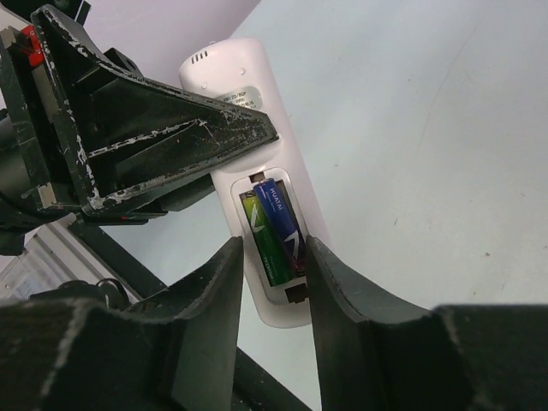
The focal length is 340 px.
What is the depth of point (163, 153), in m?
0.152
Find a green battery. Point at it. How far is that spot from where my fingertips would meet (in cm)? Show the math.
Where the fingertips would meet: pixel (275, 245), depth ≈ 14.9 cm
Green battery: pixel (278, 270), depth ≈ 15.5 cm
Ahead = object depth − fingertip depth = 15.5 − 14.9 = 0.6 cm
Right of the fingertips ≈ 0.2 cm
Down from the fingertips ≈ 1.2 cm
Distance = √(ahead² + right² + down²) = √(0.6² + 0.2² + 1.2²) = 1.4 cm
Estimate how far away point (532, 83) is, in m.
0.441
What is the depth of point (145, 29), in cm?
58.8
